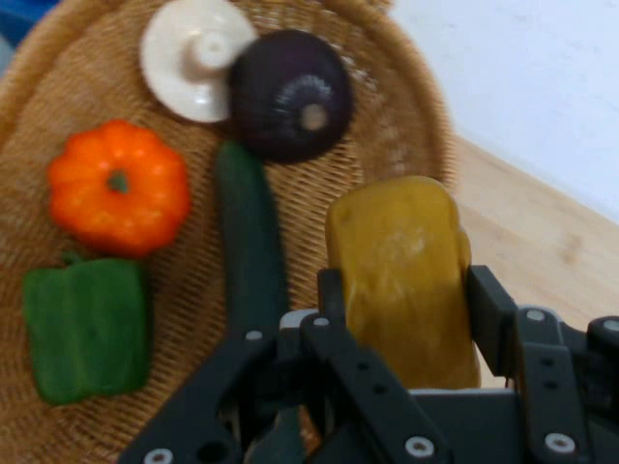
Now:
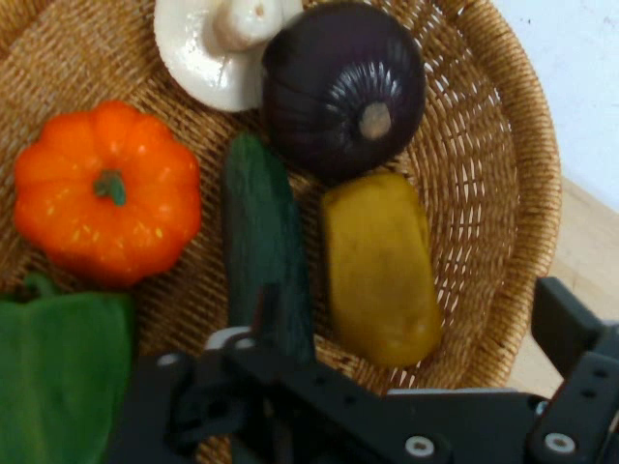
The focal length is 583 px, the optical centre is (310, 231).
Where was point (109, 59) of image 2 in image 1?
[112, 89]
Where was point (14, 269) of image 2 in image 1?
[53, 253]
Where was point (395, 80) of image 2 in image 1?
[326, 86]
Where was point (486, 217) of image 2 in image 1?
hidden
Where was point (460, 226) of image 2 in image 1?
hidden
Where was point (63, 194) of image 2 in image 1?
[84, 190]
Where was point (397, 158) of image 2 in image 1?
[342, 146]
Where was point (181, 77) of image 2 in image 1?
[167, 99]
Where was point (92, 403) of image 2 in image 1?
[116, 336]
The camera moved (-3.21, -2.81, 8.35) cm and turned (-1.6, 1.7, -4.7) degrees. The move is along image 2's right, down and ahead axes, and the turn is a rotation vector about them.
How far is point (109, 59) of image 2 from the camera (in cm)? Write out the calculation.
Same point in image 1: (112, 89)
Lens distortion: small
With the camera's turn undone = (112, 89) rotated by (1.6, -1.7, 4.7) degrees = (104, 53)
Shift in y = 53 - 59 = -6 px, too small to triangulate
Estimated depth ≈ 30.8 cm
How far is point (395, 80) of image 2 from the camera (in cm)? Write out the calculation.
Same point in image 1: (326, 86)
Lens distortion: small
With the camera's turn undone = (326, 86) rotated by (1.6, -1.7, 4.7) degrees = (321, 70)
Shift in x = 321 - 395 = -74 px
Pixels from centre = 321 - 310 = 11 px
Depth = (focal length * move right - pixels from centre * move ahead) / shift = (583 * (-3.21) - 11 * 8.35) / (-74) = (-1871.43 - 91.85) / (-74) = -1963.28 / (-74) = 26.5 cm
